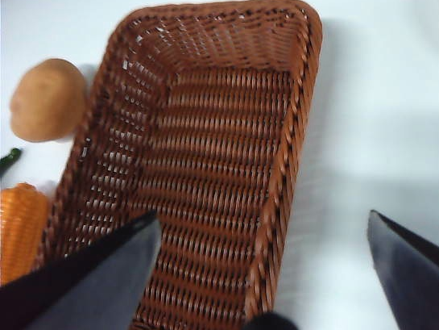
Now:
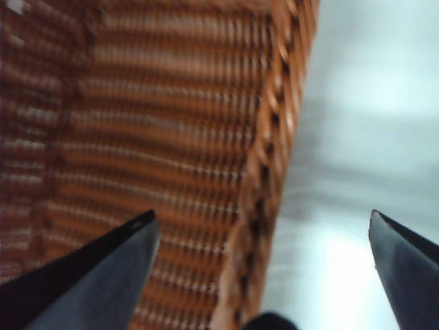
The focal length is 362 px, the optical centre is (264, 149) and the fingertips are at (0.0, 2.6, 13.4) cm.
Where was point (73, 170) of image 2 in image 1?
[147, 178]
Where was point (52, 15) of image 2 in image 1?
[144, 72]
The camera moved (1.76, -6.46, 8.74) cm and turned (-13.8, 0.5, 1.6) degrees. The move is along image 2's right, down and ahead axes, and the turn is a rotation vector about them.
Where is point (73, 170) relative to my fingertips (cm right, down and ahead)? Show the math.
In image 1: (147, 178)
Lens distortion: small
Corrected for the turn = (147, 178) rotated by (13.8, -0.5, -1.6) degrees = (142, 94)
Disparity in y = 94 - 170 = -76 px
Pixels from centre = 94 - 149 = -55 px
Depth = (focal length · move down - pixels from centre · move ahead) / disparity = (362 · (-6.46) - (-55) · 8.74) / (-76) = (-2338.52 - (-480.7)) / (-76) = -1857.82 / (-76) = 24.4 cm
Right of the camera = (x - centre x) · depth / focal length = (73 - 264) · 24.4 / 362 = -12.9 cm
Down from the camera = (y - centre y) · depth / focal length = (170 - 149) · 24.4 / 362 = 1.4 cm
From the fingertips = (right, down, depth) - fingertips = (-12.9, 1.4, 24.4) - (0.0, 2.6, 13.4) = (-12.9, -1.2, 11.0) cm
Between the fingers? no
